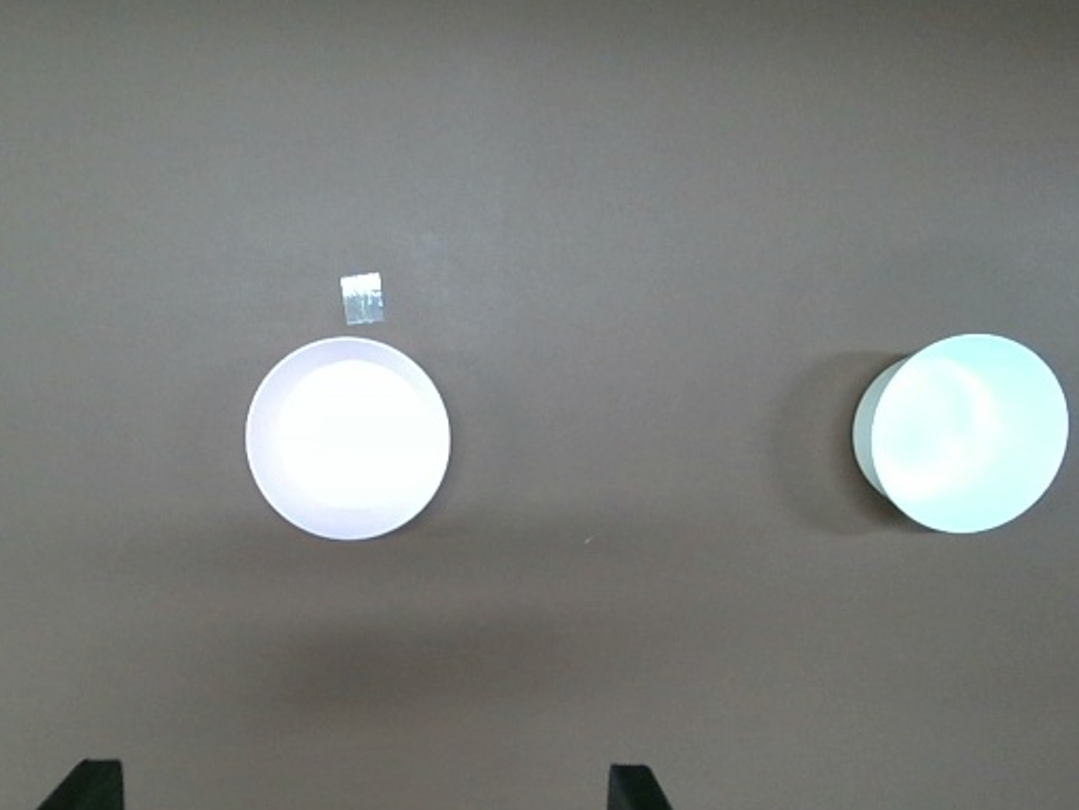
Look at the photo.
How far off is the white bowl at (963,432) from whoever took this picture? Measure in inches. Number only. 20.1
Planning a pinch grasp: is the white bowl at (963,432) narrower than the 3 inches finger gap? Reply YES or NO. NO
